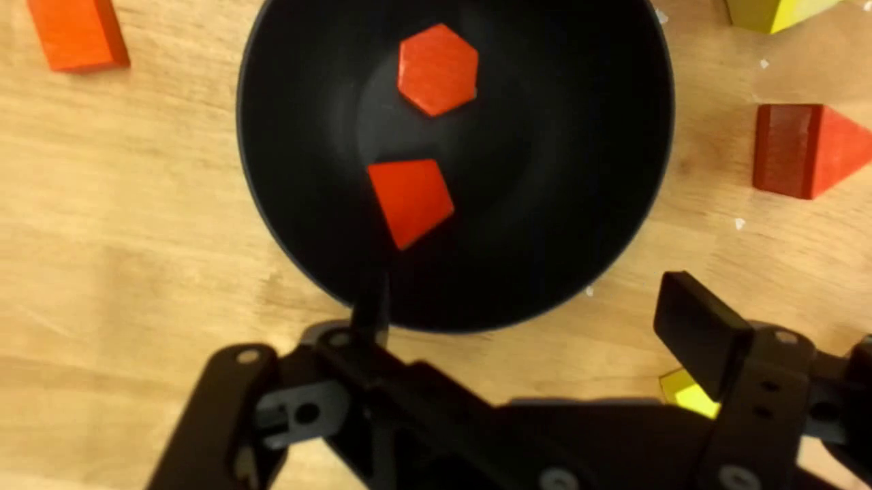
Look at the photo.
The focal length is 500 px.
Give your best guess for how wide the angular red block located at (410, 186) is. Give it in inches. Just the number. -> 1.4
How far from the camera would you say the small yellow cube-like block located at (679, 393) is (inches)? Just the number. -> 11.5
